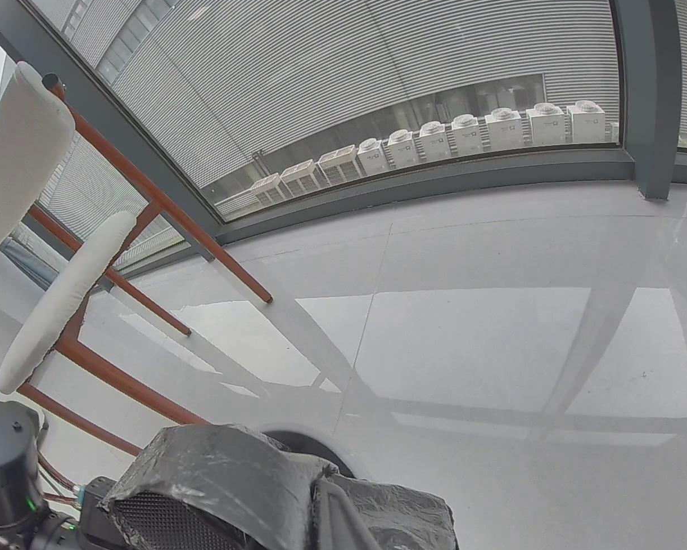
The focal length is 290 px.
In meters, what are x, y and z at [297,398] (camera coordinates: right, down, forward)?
(-0.089, 0.238, 0.526)

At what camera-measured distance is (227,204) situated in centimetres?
112.8

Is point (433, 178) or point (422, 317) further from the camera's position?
point (433, 178)

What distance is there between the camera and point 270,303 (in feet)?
2.521

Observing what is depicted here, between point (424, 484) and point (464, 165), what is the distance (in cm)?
73.8

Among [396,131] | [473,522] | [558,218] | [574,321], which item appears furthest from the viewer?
[396,131]

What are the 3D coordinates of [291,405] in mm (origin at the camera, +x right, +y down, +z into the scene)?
(-100, 251, 520)

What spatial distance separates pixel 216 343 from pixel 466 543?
0.746 metres

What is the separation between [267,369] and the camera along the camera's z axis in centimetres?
61.1

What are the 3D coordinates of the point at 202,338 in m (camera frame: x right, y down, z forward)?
(-0.434, 0.184, 0.810)

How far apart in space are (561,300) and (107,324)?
2.008m

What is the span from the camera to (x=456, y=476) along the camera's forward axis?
1.078 ft

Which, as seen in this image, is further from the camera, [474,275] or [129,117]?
[129,117]

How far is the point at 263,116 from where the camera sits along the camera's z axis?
2.718 feet

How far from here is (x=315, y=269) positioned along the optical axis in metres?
0.786

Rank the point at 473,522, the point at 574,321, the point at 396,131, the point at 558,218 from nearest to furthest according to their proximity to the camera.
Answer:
the point at 473,522, the point at 574,321, the point at 558,218, the point at 396,131

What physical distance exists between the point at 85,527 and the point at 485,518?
1.401ft

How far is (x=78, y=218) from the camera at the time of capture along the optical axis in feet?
4.130

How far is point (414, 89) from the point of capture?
680mm

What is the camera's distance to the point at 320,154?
886 mm

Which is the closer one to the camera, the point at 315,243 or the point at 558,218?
the point at 558,218

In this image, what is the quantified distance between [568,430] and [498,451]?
102mm

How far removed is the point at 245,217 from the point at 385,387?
3.031 ft
